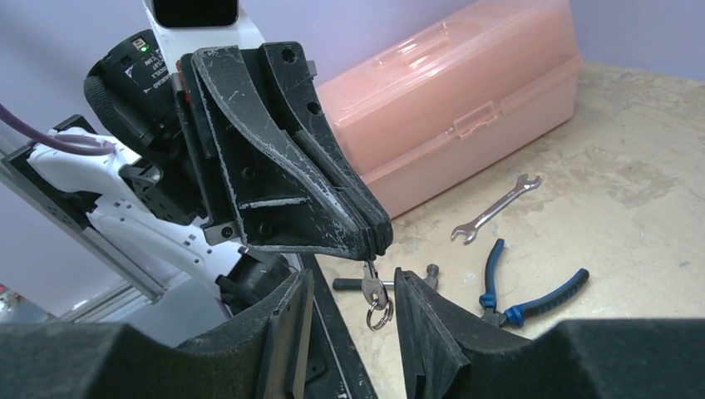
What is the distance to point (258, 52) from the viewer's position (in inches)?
7.22

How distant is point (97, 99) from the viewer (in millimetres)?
222

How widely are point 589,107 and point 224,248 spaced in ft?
2.18

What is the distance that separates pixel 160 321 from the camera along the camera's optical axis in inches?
26.60

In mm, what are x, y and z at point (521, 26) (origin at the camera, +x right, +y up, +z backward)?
(234, 257, -516)

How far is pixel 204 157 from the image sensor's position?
0.614 ft

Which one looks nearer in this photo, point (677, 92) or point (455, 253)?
point (455, 253)

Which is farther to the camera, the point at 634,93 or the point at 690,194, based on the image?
the point at 634,93

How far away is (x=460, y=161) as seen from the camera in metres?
0.59

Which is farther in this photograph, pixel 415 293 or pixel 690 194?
pixel 690 194

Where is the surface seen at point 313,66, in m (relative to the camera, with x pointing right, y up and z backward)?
(-0.027, 0.080, -0.209)

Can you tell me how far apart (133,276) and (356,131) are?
0.52 metres

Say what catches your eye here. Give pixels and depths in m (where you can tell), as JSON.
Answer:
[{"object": "key", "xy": [372, 287]}, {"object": "small ring", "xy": [379, 317]}, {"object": "silver wrench", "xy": [496, 208], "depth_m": 0.559}]

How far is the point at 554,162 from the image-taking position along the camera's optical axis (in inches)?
22.99

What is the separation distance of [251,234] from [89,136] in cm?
30.5

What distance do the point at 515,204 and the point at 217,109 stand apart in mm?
491

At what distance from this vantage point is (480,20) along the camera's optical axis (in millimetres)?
577

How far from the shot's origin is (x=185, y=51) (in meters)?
0.18
